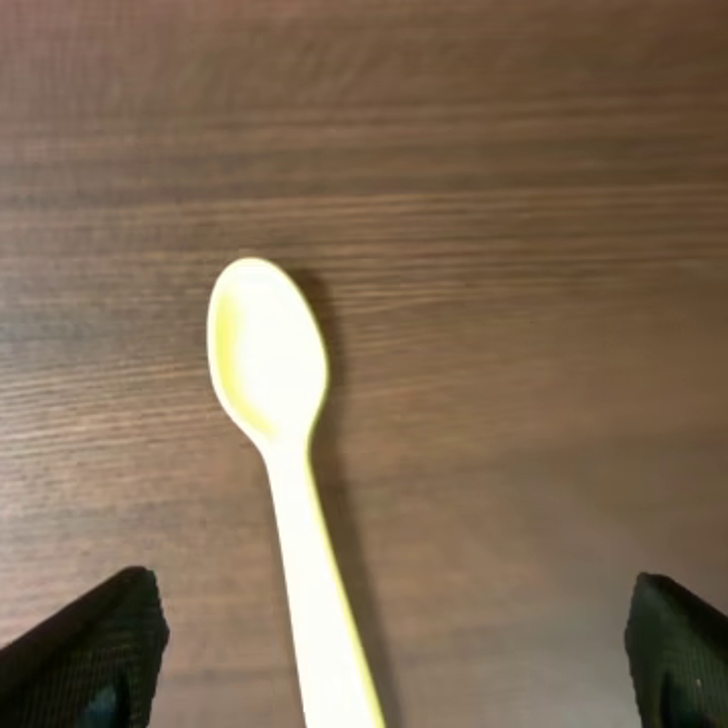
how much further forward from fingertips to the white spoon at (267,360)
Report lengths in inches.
Approximately 4.0 in.

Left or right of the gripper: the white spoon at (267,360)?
The white spoon at (267,360)? left.

